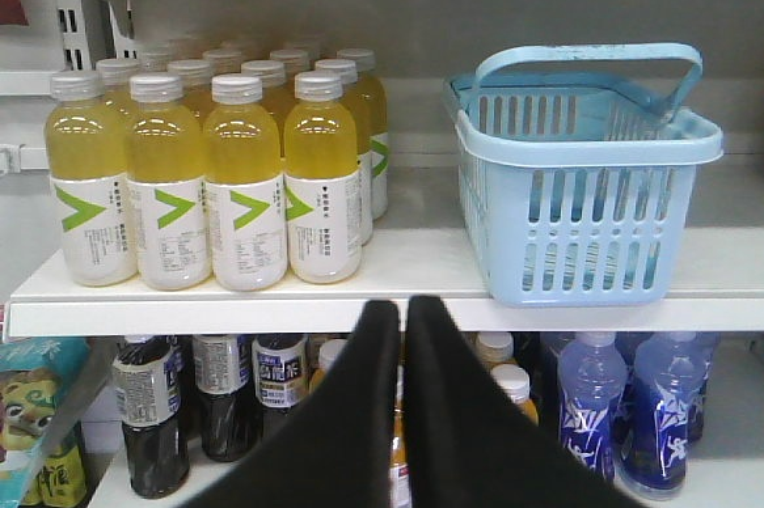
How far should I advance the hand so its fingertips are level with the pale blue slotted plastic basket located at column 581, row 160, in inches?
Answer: About 13.3 inches.
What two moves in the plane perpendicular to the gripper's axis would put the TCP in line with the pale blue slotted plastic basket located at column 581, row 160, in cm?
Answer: 13.4 centimetres right / 8.7 centimetres down.
